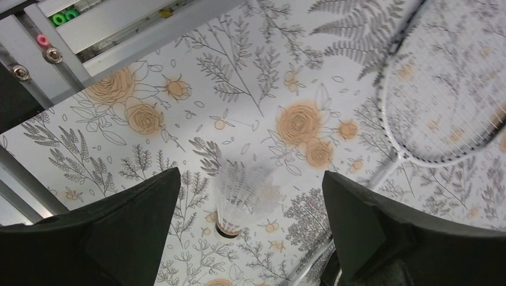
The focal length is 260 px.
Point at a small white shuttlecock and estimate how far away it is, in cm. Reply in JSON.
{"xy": [248, 196], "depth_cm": 26.7}
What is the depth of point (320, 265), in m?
0.326
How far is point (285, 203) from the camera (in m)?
0.281
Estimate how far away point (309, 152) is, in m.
0.265
